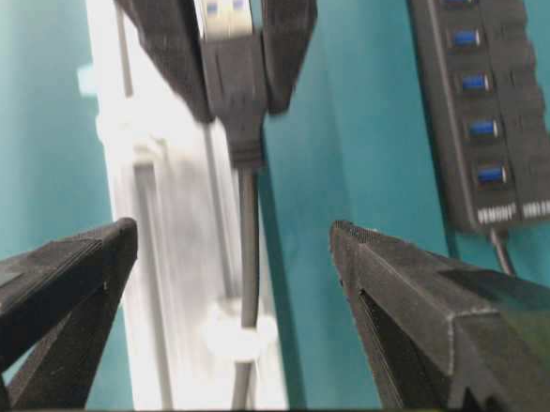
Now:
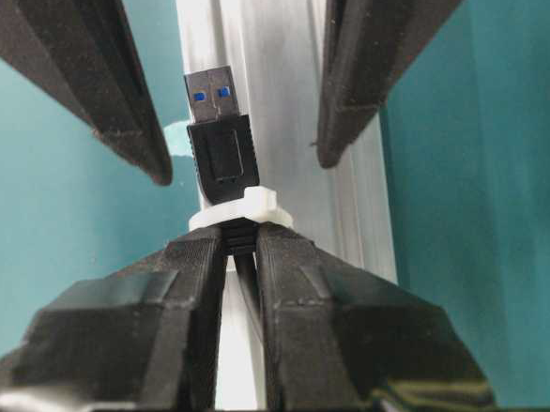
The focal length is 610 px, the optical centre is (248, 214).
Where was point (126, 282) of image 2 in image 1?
on the gripper
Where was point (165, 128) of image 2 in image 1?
[76, 72]
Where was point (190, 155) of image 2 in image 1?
[97, 93]
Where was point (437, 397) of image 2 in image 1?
on the gripper
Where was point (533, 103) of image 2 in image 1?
[364, 54]
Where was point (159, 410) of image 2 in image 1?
on the gripper
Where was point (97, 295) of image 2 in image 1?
on the gripper
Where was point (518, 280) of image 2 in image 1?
[359, 187]
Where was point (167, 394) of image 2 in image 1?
on the gripper
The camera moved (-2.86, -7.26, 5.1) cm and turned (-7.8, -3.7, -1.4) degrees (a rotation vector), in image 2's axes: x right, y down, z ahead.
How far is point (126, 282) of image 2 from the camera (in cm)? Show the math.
In image 1: it moves with the camera, so can't triangulate
Estimated depth ≈ 10.0 cm
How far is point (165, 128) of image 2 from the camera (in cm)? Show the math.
In image 1: (76, 72)
Lens distortion: small
With the camera's turn undone = (76, 72) rotated by (7.8, 3.7, 1.4) degrees = (116, -20)
Disparity in y = -20 − 128 = -148 px
Pixels from centre = -20 − 214 = -234 px
Depth = (focal length × move down − pixels from centre × move ahead) ÷ disparity = (610 × (-7.26) − (-234) × 5.1) ÷ (-148) = (-4428.6 − (-1193.4)) ÷ (-148) = -3235.2 ÷ (-148) = 21.9 cm
